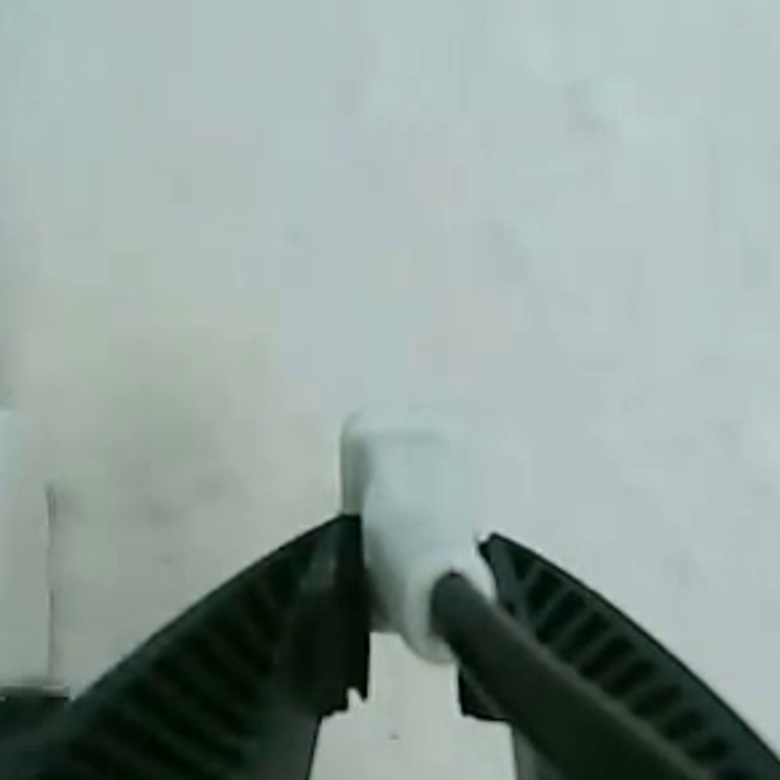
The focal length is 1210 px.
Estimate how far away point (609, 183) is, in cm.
21.9
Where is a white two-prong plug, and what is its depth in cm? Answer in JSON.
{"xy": [406, 494], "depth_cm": 13.5}
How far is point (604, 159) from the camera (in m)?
0.220
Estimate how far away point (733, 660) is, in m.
0.205
